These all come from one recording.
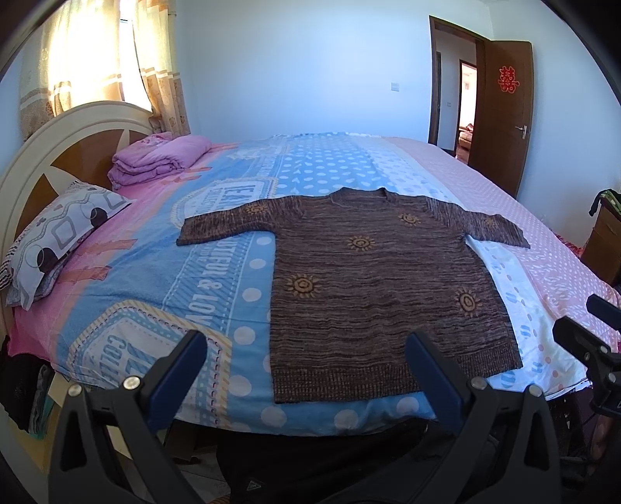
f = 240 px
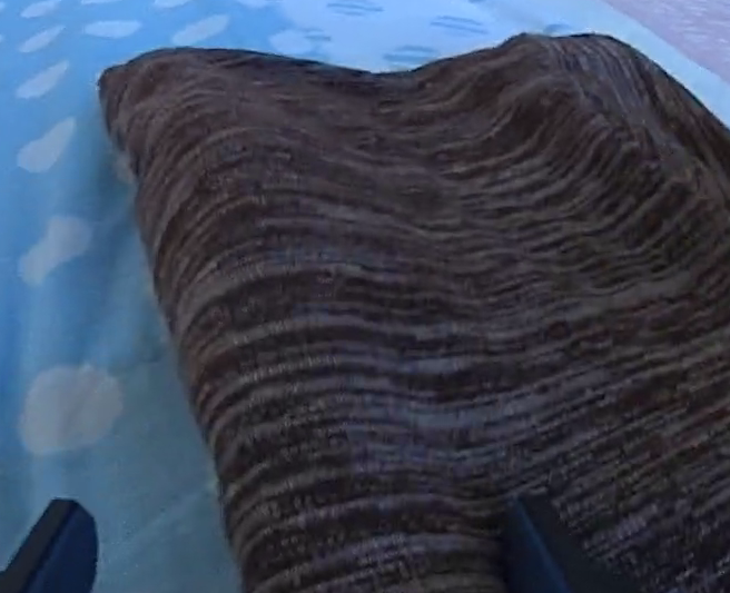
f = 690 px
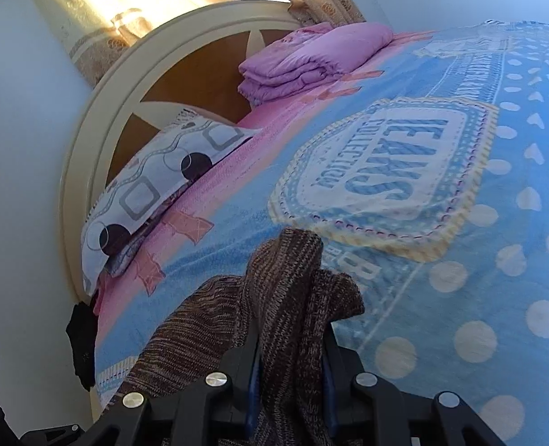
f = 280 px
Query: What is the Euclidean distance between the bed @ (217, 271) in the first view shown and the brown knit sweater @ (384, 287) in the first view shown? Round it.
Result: 0.28 m
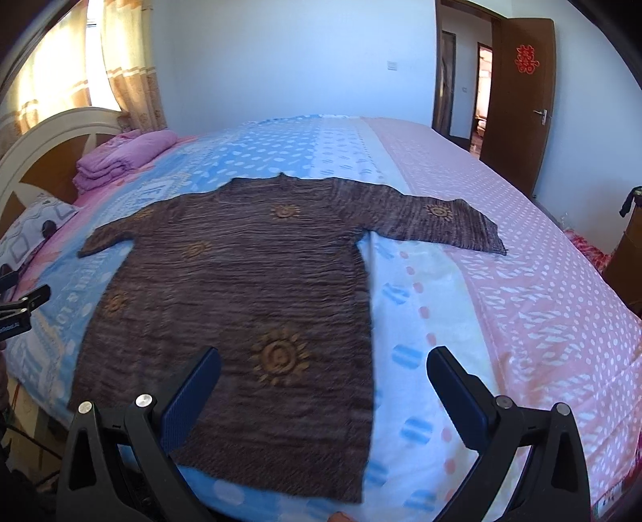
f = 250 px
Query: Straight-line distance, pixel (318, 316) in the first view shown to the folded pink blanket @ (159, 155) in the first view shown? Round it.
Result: 1.11 m
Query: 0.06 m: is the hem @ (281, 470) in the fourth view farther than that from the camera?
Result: Yes
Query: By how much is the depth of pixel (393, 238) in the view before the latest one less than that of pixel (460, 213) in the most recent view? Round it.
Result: 0.14 m
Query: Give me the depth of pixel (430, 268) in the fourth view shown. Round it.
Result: 0.29 m
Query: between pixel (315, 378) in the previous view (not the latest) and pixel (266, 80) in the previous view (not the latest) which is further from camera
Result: Pixel (266, 80) in the previous view (not the latest)
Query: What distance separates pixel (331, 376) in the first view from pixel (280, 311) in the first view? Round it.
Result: 0.12 m
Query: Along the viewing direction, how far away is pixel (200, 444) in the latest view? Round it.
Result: 0.16 m
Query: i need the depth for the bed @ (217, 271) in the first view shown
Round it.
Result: 0.40 m
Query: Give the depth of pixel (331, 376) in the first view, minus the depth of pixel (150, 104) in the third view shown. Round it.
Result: -0.61 m
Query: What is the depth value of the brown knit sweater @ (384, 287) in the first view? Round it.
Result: 0.35 m
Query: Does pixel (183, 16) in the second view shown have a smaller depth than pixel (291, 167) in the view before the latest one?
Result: Yes
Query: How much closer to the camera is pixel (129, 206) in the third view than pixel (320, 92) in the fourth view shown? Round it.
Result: 1.18 m
